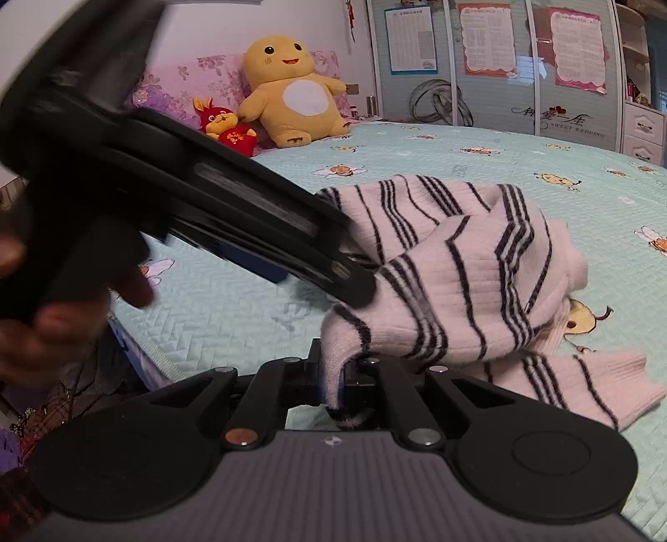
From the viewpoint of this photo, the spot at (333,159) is 91.6 centimetres away.
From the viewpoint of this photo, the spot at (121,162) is 6.3 centimetres away.
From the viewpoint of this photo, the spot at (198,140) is 7.0 centimetres away.
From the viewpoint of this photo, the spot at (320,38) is 167.6 centimetres away.
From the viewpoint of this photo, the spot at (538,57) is 143.9 centimetres away.
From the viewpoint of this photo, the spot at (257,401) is 7.0 centimetres away.
